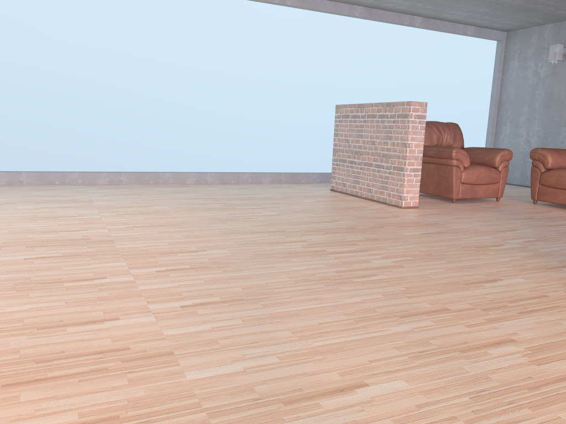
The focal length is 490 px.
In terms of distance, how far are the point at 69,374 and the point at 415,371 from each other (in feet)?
3.41

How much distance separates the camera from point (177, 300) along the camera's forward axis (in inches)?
81.1

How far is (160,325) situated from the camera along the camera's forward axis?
1796mm

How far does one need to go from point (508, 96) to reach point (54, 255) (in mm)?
7612

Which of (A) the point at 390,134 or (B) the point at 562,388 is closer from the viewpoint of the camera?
(B) the point at 562,388

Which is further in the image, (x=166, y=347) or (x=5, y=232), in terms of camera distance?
(x=5, y=232)

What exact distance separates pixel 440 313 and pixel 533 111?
676cm

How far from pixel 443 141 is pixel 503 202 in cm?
103

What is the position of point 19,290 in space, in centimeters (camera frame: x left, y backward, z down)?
(112, -209, 34)

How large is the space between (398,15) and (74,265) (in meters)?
6.21

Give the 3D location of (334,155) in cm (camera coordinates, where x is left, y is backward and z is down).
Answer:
(-63, -606, -70)

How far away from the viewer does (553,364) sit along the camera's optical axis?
1.63 metres

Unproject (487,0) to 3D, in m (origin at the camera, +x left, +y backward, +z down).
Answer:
(-2.61, -6.24, -2.70)

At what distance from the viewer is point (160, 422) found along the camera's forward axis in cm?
121

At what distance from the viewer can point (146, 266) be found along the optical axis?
2.52 meters

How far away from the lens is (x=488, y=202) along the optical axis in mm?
5667

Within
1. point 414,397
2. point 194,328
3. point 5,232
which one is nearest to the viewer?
point 414,397

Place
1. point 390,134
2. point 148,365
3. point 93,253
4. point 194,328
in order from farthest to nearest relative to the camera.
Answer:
point 390,134, point 93,253, point 194,328, point 148,365

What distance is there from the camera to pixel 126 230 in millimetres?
3353

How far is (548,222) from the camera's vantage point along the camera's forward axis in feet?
14.7

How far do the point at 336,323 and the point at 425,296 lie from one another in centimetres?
59

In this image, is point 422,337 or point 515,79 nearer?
point 422,337

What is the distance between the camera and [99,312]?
6.20 ft
